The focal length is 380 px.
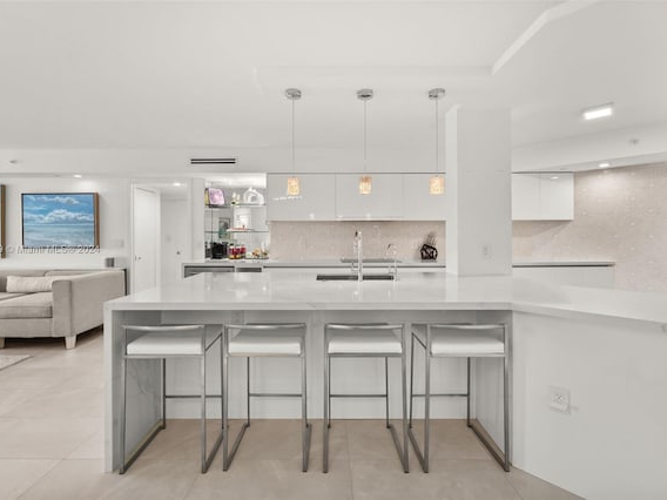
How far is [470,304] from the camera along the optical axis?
2009 millimetres

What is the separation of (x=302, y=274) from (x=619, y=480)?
251 cm

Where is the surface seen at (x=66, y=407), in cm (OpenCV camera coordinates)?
(-194, 115, 275)

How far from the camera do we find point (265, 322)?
99.4 inches

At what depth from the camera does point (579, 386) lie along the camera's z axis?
1.83 meters

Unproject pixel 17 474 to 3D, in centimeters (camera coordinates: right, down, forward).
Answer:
(-163, 116, 194)

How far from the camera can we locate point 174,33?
2.40 meters

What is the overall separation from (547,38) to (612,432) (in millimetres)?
2090

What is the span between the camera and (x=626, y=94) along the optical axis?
3226mm

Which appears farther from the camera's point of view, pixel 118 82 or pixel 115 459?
pixel 118 82

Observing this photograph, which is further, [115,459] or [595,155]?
[595,155]

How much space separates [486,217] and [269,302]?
2.08 m

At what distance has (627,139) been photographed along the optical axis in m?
4.34

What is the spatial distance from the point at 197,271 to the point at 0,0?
11.5 ft

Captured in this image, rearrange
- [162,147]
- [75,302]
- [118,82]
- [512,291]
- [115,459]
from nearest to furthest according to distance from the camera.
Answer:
1. [115,459]
2. [512,291]
3. [118,82]
4. [75,302]
5. [162,147]

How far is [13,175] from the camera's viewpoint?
544 centimetres

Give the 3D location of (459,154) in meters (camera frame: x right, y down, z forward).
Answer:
(1.03, -0.79, 3.18)

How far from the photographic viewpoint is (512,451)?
2084 mm

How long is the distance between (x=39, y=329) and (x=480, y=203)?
4768mm

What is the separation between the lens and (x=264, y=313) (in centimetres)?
251

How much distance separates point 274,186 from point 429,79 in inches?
112

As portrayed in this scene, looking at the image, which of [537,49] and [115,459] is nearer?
[115,459]

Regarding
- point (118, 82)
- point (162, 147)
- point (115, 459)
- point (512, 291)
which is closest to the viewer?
point (115, 459)
